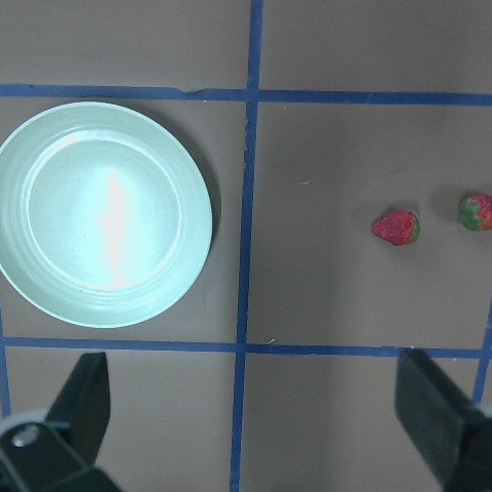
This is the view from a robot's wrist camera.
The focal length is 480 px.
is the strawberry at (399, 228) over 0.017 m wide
Yep
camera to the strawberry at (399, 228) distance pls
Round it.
0.41 m
